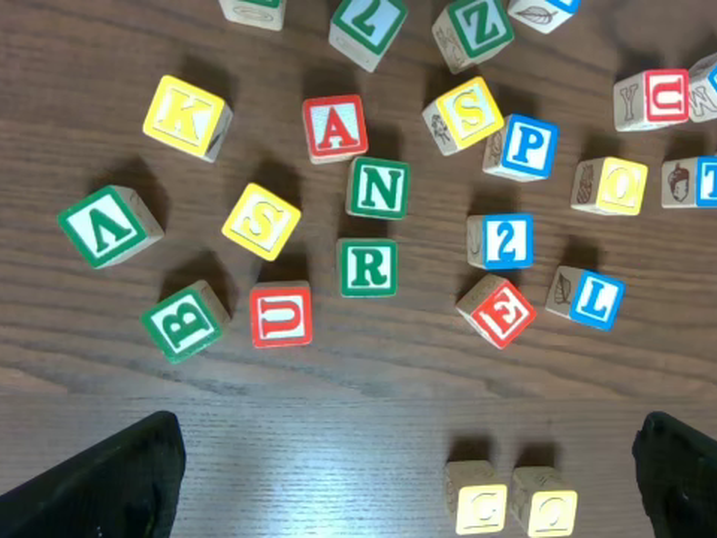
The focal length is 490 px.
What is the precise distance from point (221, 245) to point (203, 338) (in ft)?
0.179

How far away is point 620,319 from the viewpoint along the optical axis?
0.311m

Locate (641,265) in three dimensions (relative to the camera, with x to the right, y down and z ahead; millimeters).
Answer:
(190, -2, 308)

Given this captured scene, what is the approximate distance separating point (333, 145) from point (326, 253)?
0.211ft

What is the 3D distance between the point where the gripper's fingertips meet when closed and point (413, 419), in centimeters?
21.7

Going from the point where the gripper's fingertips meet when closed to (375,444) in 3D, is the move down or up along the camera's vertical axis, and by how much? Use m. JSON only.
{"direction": "down", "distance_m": 0.075}

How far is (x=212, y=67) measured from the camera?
10.59 inches

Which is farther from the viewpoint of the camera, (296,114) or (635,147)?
(635,147)

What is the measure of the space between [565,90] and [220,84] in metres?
0.204

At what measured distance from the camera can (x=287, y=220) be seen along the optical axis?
252mm

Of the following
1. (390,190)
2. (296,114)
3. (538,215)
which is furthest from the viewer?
(538,215)

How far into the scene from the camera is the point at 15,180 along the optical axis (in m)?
0.265

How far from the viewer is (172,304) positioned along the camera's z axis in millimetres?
250

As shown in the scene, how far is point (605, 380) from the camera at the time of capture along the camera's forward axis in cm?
31.4

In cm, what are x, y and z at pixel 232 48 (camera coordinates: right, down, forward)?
(-6.8, -11.9, 26.9)

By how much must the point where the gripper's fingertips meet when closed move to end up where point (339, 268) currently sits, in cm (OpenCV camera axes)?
(-1.8, -3.4, 16.5)

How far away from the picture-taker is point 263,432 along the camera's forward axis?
0.292 metres

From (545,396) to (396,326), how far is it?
0.372 feet

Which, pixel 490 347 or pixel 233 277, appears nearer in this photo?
pixel 233 277

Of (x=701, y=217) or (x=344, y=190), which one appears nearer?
(x=344, y=190)

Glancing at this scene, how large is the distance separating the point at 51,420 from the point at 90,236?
111mm

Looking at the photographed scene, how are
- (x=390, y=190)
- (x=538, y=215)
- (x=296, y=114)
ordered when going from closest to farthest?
(x=390, y=190) → (x=296, y=114) → (x=538, y=215)

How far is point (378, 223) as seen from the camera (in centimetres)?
28.7

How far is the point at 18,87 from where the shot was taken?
261 millimetres

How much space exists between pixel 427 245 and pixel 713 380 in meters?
0.235

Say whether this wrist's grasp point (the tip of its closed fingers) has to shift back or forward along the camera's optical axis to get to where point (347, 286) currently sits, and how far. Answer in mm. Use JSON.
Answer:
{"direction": "forward", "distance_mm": 163}

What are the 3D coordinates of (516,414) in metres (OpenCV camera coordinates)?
(0.103, 0.095, 0.309)
